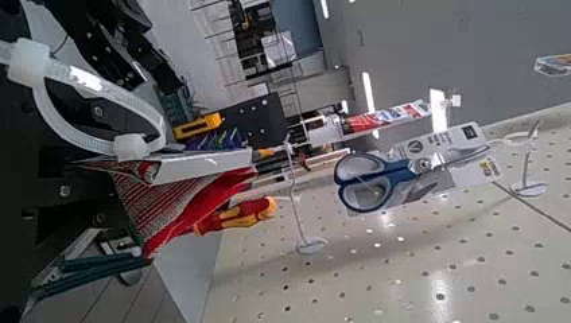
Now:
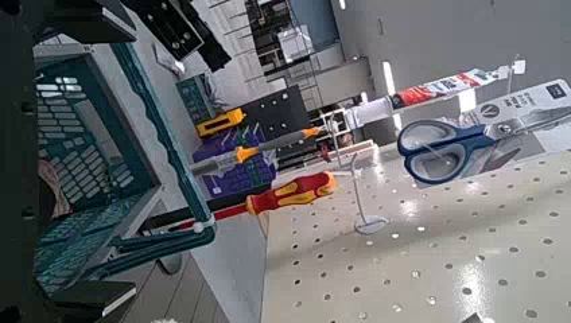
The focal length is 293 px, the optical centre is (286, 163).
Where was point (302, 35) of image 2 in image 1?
[286, 41]
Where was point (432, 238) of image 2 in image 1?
[362, 261]
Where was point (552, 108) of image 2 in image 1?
[464, 148]
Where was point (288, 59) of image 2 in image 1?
[271, 64]
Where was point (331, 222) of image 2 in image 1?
[278, 241]
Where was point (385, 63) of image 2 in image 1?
[365, 74]
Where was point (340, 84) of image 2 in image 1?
[321, 91]
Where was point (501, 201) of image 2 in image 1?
[425, 227]
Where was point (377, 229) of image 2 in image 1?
[316, 250]
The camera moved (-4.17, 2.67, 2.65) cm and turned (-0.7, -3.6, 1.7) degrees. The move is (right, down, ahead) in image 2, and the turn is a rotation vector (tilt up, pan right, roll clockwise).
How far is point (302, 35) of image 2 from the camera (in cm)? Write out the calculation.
Match in image 1: (286, 41)
Lens distortion: small
Without the rotation = (286, 41) rotated by (0.7, 3.6, -1.7) degrees = (301, 36)
Shift in x = 301 − 302 = -1 px, too small to triangulate
Depth by eye ≈ 555.1 cm
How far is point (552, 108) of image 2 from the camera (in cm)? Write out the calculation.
Match in image 1: (464, 148)
Lens distortion: small
Without the rotation = (464, 148) rotated by (0.7, 3.6, -1.7) degrees = (490, 138)
Shift in x = 490 − 552 = -62 px
Pixels from centre = 490 − 286 = 204 px
Depth = (focal length × move right − pixels from centre × move ahead) ÷ shift = (293 × (-4.17) − 204 × 2.65) ÷ (-62) = (-1221.81 − 540.6) ÷ (-62) = -1762.41 ÷ (-62) = 28.4 cm
